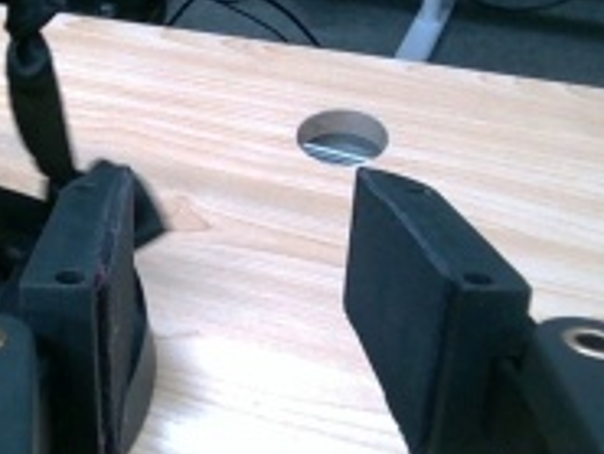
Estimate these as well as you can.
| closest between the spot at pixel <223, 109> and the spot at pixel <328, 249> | the spot at pixel <328, 249> |
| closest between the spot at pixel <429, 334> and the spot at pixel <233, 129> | the spot at pixel <429, 334> |
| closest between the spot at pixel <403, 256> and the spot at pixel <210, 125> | the spot at pixel <403, 256> |
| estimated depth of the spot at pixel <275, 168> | 38.3 centimeters |
